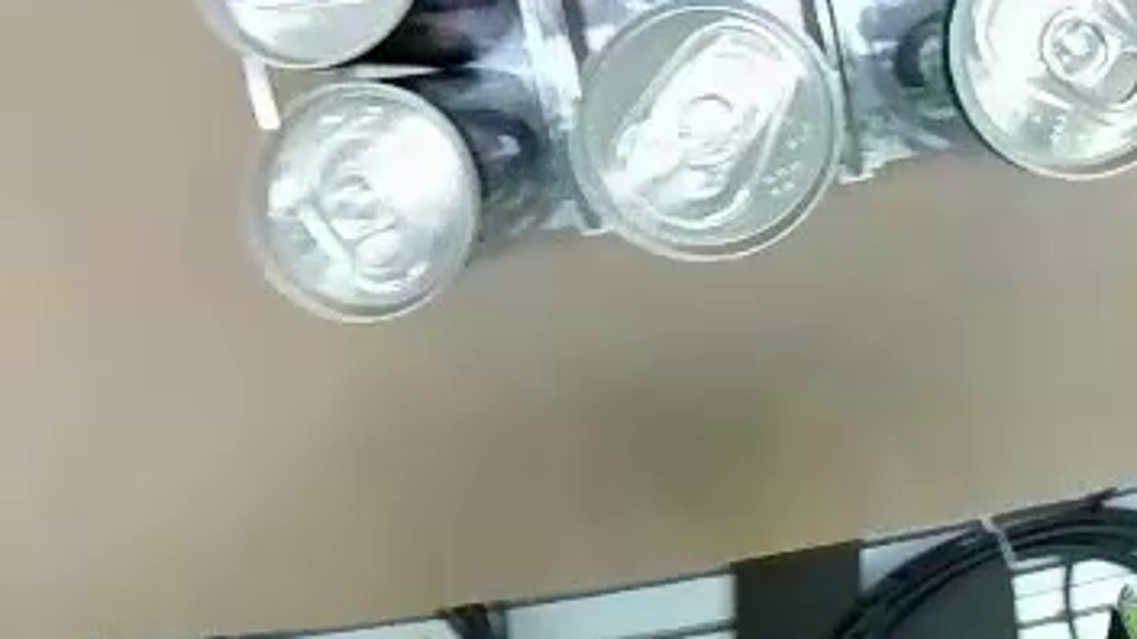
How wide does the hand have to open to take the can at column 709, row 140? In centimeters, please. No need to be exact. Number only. 5
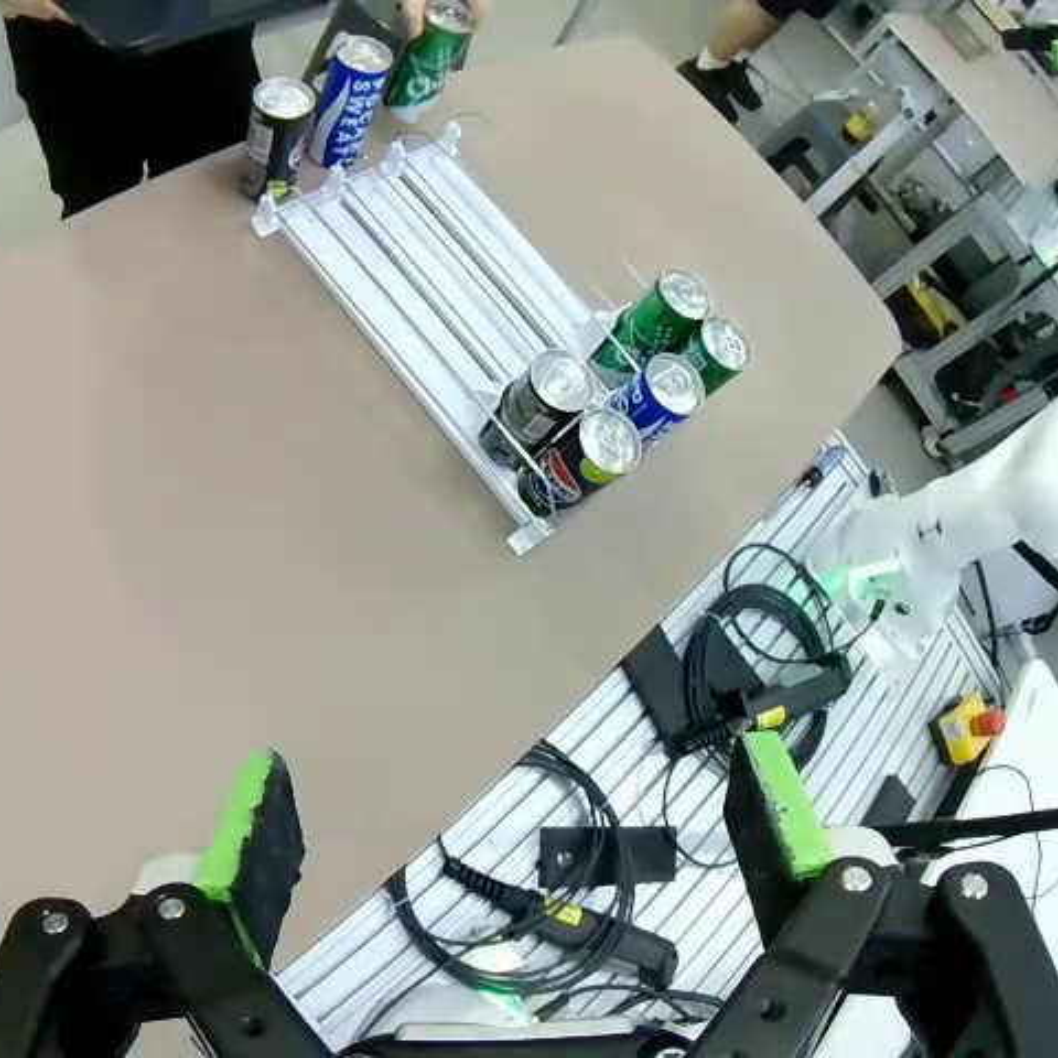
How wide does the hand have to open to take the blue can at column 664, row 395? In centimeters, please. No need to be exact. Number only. 6
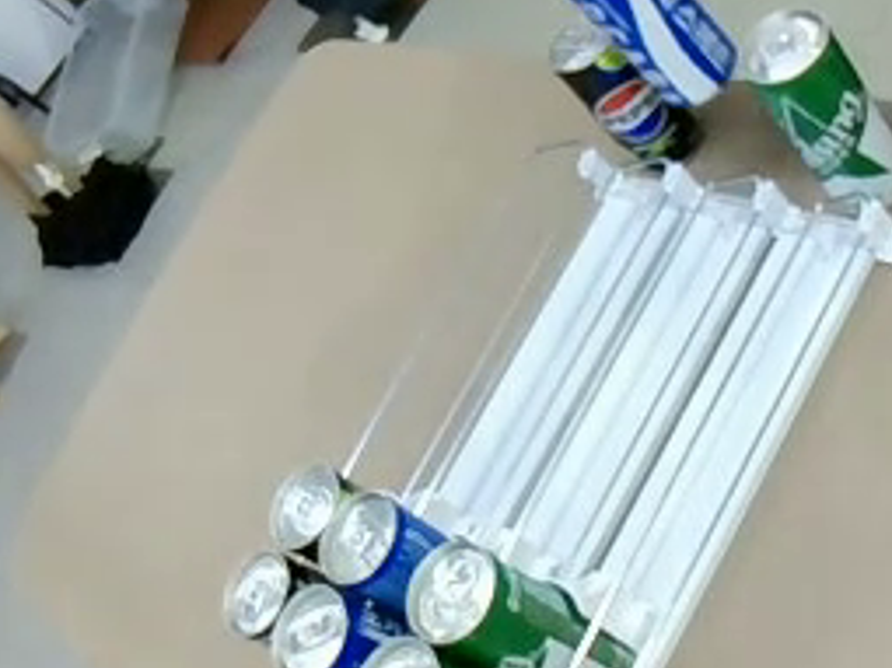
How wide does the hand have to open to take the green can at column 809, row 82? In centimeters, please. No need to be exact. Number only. 5
